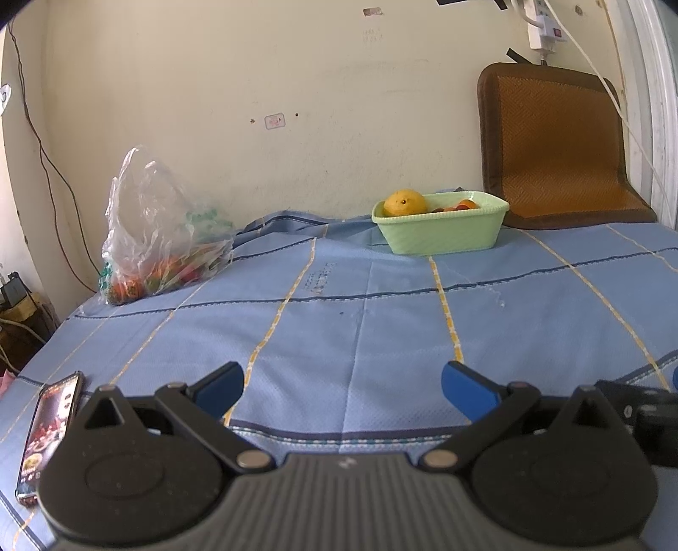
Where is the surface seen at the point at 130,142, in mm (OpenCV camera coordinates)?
(-429, -294, 464)

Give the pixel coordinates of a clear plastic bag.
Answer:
(157,237)

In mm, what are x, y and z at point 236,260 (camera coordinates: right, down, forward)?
(-178, -49, 487)

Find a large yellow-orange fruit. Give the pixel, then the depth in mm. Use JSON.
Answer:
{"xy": [405, 202], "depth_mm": 436}

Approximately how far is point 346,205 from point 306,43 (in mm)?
301

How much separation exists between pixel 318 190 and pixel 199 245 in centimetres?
22.0

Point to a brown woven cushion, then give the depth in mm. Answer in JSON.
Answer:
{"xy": [555, 144], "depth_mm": 437}

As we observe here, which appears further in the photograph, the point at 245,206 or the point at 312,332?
the point at 245,206

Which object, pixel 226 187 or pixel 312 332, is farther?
pixel 226 187

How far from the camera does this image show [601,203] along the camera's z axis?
0.425 metres

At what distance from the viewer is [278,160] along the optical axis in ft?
1.644

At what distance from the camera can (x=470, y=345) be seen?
8.45 inches

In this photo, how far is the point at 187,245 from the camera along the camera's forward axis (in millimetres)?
445

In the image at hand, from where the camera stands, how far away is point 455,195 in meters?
0.473

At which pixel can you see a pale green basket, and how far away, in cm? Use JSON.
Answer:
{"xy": [441, 233], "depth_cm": 34.8}

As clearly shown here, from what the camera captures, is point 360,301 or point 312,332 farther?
point 360,301

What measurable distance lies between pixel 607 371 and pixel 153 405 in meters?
0.248

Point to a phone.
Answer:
(51, 428)

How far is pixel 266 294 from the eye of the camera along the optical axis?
349mm

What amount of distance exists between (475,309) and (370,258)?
169 millimetres

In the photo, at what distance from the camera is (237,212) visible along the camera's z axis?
0.544 metres

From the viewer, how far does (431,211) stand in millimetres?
482
